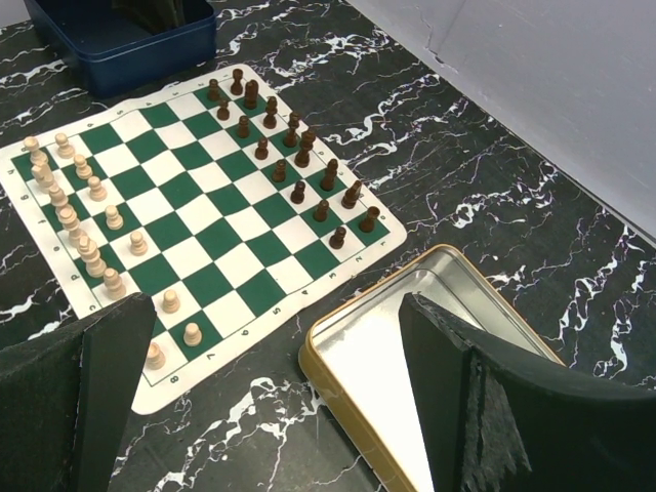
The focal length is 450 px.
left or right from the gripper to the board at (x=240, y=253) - Left.
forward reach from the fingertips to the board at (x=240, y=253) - 21 centimetres.
